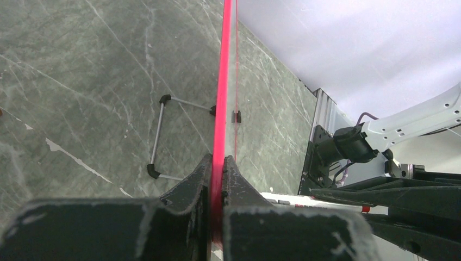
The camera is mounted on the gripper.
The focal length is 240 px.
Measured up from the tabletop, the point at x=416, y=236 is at 28 cm.
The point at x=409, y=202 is 29 cm above the tabletop.
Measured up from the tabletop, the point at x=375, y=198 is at 26 cm.
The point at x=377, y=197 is 27 cm above the tabletop.
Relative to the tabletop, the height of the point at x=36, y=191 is 0 cm.
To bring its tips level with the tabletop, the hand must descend 24 cm.
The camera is 35 cm above the tabletop.
